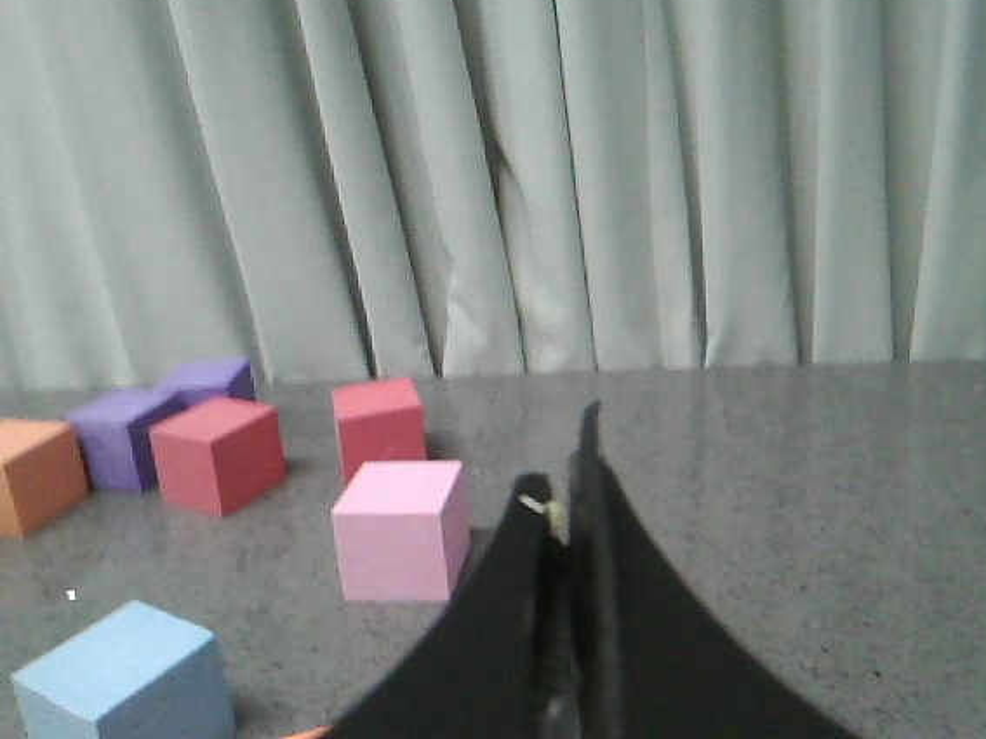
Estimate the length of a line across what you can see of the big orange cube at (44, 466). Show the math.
True span ≈ 7.1 cm
Edges: (44, 421), (44, 524)
Span in the image = 524 − 421 = 103 px
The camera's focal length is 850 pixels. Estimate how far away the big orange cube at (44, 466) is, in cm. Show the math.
Distance = focal length × true span ÷ span in the image = 850 × 7.1 ÷ 103 = 58.6 cm
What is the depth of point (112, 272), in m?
0.833
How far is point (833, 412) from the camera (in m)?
0.703
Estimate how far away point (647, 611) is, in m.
0.079
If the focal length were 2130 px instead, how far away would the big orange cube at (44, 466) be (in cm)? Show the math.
Distance = focal length × true span ÷ span in the image = 2130 × 7.1 ÷ 103 = 146.8 cm
